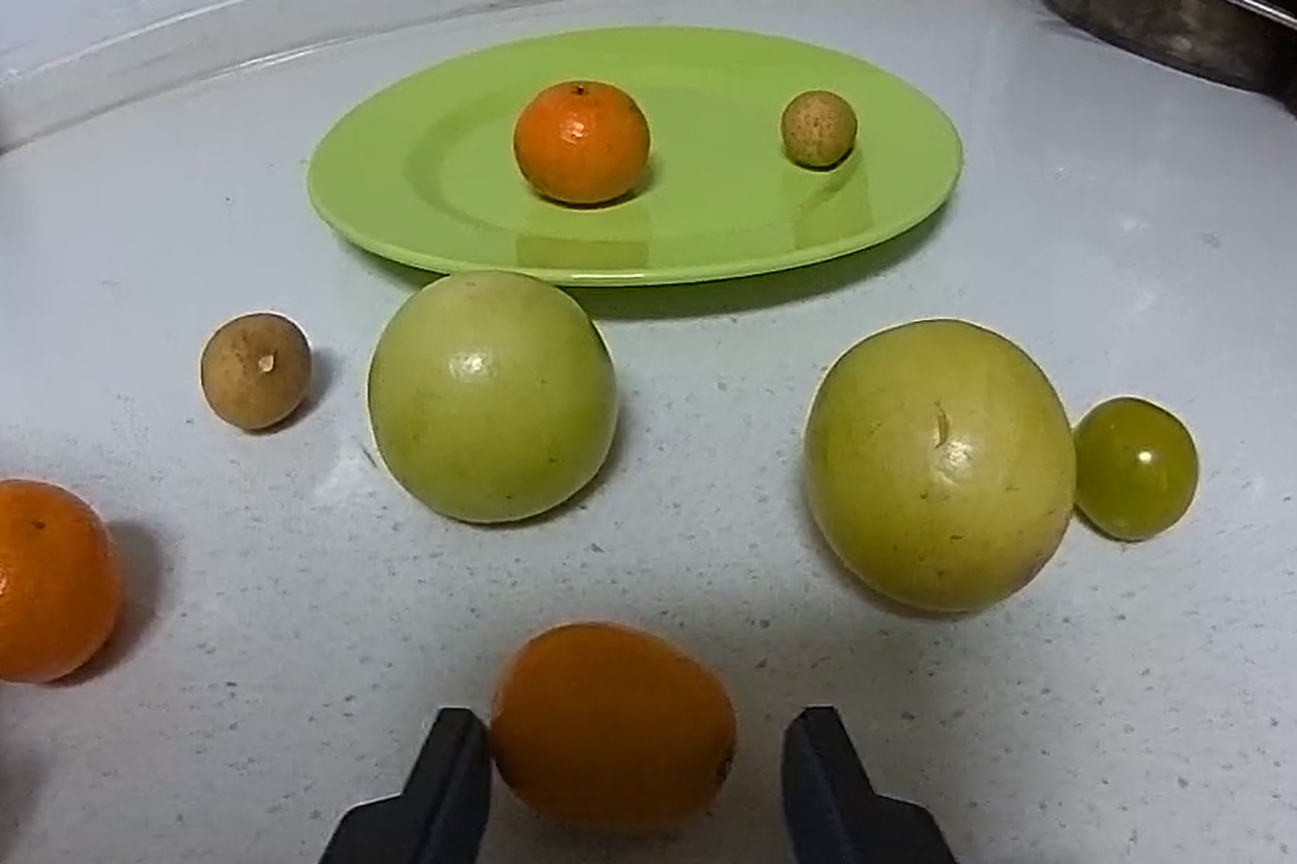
[request] If the picture were reflected across its vertical centre line, is the big pale green round fruit at (487,378) then to the right or left of the small brown fruit at (255,372)?
[reply] left
[request] Would a left-to-right scan of this photo reach the big pale green round fruit at (487,378) before the small brown fruit at (255,372)?
[reply] no
